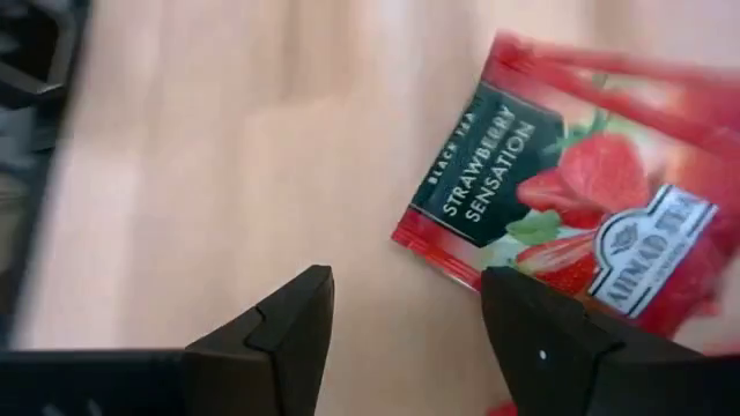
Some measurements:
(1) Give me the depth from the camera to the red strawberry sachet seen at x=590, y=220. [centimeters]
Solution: 10.3cm or so.
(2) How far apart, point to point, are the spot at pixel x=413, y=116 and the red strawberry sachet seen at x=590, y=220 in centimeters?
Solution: Looks like 6.6cm.
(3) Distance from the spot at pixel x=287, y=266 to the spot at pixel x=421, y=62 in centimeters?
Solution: approx 8.9cm
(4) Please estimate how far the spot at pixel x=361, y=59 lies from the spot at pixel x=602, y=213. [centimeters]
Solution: I get 10.1cm.
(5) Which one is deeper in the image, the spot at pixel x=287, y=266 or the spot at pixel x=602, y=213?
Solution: The spot at pixel x=287, y=266, it's more distant.
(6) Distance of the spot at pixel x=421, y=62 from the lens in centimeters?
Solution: Around 14.0cm.
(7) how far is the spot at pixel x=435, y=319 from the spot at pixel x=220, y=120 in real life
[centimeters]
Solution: roughly 11.6cm
